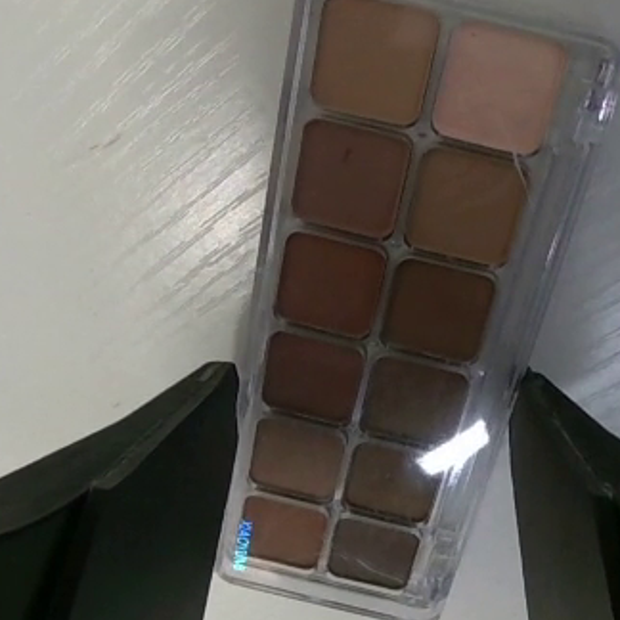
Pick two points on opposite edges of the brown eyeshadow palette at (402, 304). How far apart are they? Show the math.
Physical size ≈ 5.3 cm
Edges: (259, 270), (534, 335)
Size in the image = √((534 - 259)² + (335 - 270)²) = 283 px
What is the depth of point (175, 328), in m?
0.152
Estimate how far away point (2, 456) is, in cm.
17.1
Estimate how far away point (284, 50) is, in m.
0.127
